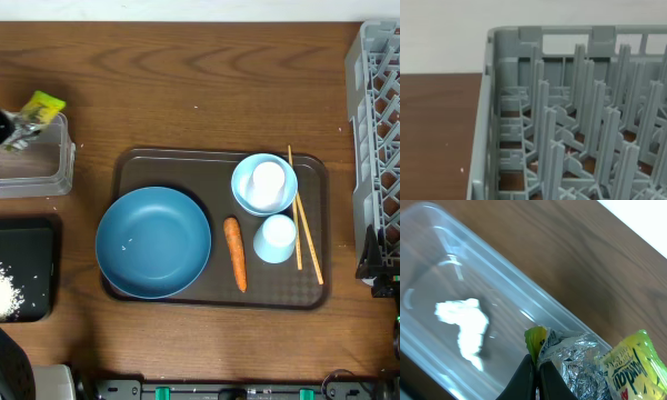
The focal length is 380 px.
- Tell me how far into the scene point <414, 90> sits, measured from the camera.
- about 550 mm
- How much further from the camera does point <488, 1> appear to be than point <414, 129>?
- about 111 mm
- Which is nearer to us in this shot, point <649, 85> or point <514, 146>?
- point <514, 146>
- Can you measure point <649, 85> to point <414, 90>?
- about 322 mm
